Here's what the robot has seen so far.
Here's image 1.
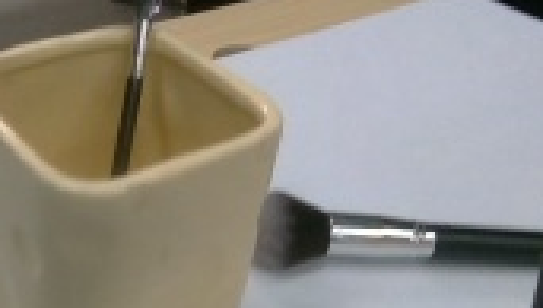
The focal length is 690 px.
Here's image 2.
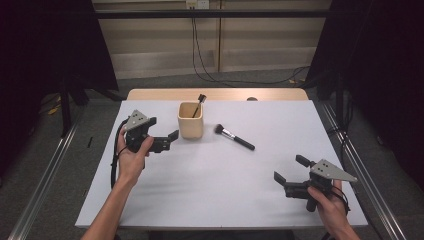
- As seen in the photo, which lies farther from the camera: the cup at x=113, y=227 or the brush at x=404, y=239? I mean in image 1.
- the brush
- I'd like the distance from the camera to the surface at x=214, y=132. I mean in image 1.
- roughly 9.2 inches
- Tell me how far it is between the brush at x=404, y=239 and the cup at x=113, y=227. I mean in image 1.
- roughly 7.3 inches
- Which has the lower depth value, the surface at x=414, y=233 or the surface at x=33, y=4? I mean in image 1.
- the surface at x=414, y=233
